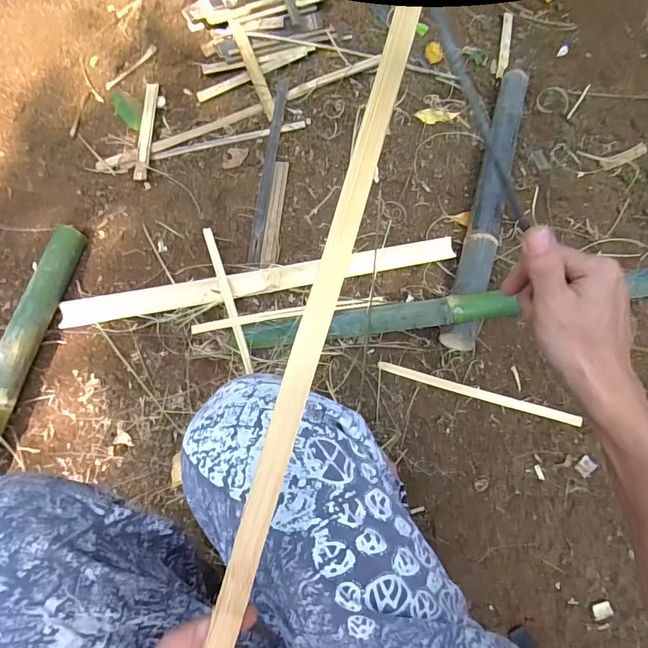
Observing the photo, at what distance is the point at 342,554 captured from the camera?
1.018ft

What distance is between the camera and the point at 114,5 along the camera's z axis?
3.701 ft

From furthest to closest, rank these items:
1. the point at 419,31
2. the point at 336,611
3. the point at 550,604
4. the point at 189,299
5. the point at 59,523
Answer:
the point at 419,31 → the point at 189,299 → the point at 550,604 → the point at 336,611 → the point at 59,523

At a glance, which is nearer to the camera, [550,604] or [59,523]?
[59,523]

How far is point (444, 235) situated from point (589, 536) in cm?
59.1

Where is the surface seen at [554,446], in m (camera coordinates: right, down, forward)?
(0.393, 0.210, 0.760)

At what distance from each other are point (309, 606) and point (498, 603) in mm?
497

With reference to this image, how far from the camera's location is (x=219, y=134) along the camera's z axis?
3.143 feet

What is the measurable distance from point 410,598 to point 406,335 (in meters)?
0.55

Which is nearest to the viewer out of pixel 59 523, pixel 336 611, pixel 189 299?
pixel 59 523

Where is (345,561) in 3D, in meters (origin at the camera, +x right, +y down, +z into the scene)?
(0.015, 0.167, 0.311)

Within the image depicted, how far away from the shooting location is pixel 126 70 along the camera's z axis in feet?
3.37

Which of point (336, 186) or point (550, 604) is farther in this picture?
point (336, 186)

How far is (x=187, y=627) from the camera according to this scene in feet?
0.82

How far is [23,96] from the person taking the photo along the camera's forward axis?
1.04 metres

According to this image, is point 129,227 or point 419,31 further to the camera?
point 419,31

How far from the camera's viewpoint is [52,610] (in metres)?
0.27

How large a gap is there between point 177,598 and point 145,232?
72.2 centimetres

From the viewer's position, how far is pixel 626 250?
92.7 cm

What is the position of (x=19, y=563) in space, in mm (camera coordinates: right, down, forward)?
(-179, 141, 261)

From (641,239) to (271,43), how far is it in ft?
2.99

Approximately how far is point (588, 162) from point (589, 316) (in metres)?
0.91

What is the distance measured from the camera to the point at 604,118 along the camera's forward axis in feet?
3.64
